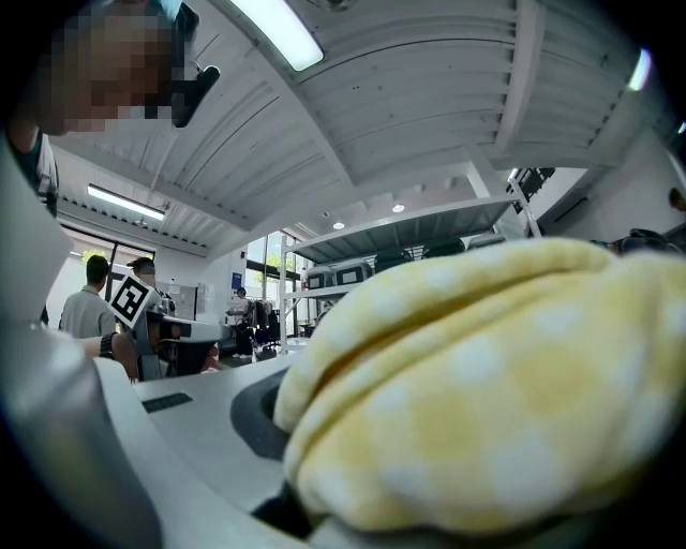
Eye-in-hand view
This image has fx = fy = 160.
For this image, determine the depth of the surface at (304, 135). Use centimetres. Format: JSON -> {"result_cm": 127.6}
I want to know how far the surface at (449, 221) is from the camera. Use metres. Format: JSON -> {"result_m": 1.087}
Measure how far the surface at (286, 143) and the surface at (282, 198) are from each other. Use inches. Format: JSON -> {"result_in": 36.5}
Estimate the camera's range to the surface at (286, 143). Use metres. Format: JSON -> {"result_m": 1.327}
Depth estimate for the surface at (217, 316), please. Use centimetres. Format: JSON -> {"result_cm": 342.3}
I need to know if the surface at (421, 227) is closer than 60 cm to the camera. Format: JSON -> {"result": false}
